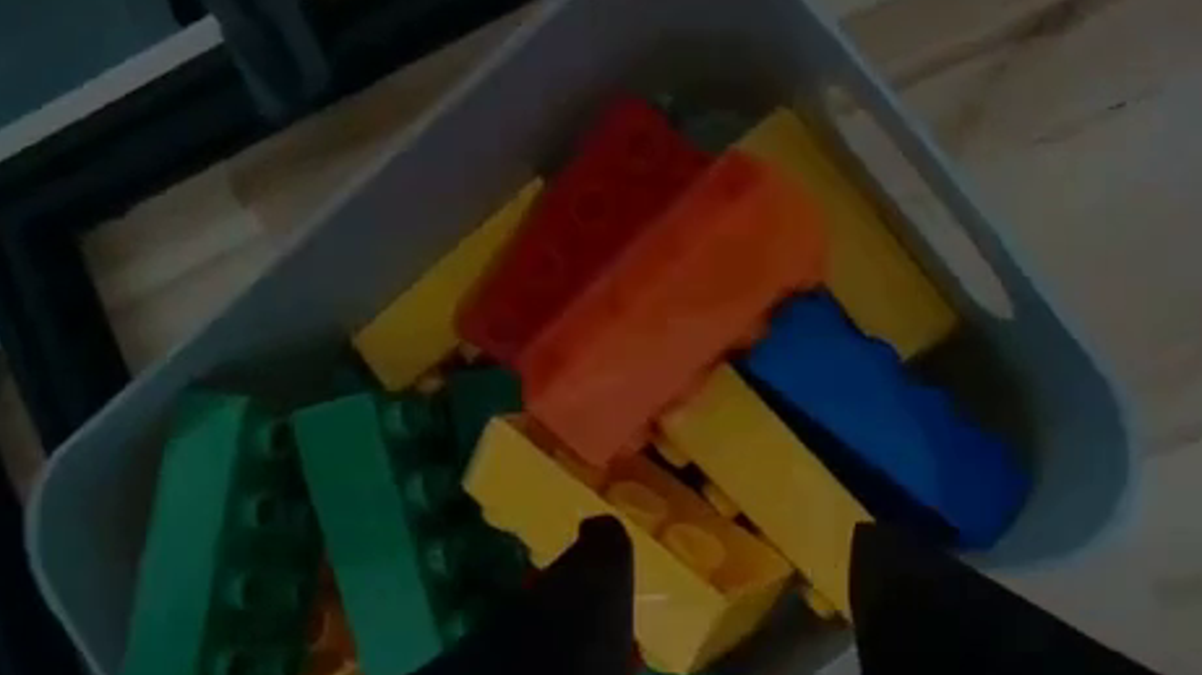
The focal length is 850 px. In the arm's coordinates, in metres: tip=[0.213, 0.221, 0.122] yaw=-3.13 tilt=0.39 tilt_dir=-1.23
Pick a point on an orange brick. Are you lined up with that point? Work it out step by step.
Orange brick: at (728, 254)
Spot straight below the gripper: (766, 519)
Gap right in the image ≈ -0.006 m
Gap up in the image ≈ 0.051 m
Image right, in the arm's axes = (cos(yaw), sin(yaw)) = (cos(-3.13), sin(-3.13)) = (-1.000, -0.012)
Image up, in the arm's axes = (-sin(yaw), cos(yaw)) = (0.012, -1.000)
Move = gap right * image right + gap up * image up = -0.006 * (-1.000, -0.012) + 0.051 * (0.012, -1.000) = (0.007, -0.051) m
Target = tip + move = (0.213, 0.221) + (0.007, -0.051) = (0.220, 0.170) m
Length of the move = sqrt(0.007^2 + (-0.051)^2) = 0.051 m
Lined up (within 0.02 m)? 0.051 >= 0.02, so no
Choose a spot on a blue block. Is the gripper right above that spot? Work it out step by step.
Blue block: at (932, 473)
Spot straight below the gripper: (766, 519)
Gap right in the image ≈ 0.032 m
Gap up in the image ≈ 0.010 m
Image right, in the arm's axes = (cos(yaw), sin(yaw)) = (cos(-3.13), sin(-3.13)) = (-1.000, -0.012)
Image up, in the arm's axes = (-sin(yaw), cos(yaw)) = (0.012, -1.000)
Move = gap right * image right + gap up * image up = 0.032 * (-1.000, -0.012) + 0.010 * (0.012, -1.000) = (-0.032, -0.010) m
Target = tip + move = (0.213, 0.221) + (-0.032, -0.010) = (0.181, 0.211) m
Length of the move = sqrt((-0.032)^2 + (-0.010)^2) = 0.034 m
Lined up (within 0.02 m)? 0.034 >= 0.02, so no
